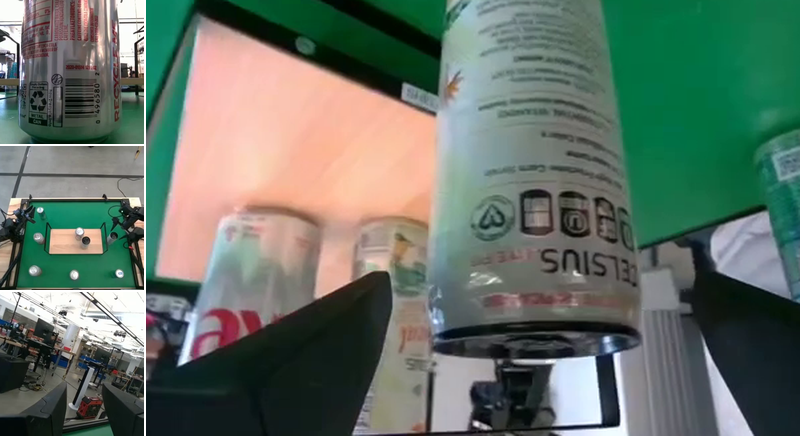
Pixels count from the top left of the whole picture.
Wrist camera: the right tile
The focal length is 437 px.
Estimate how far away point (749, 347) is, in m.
0.087
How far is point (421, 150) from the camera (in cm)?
22.8
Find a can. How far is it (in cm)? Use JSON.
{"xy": [534, 183], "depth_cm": 10.4}
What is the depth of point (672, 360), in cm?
244.9
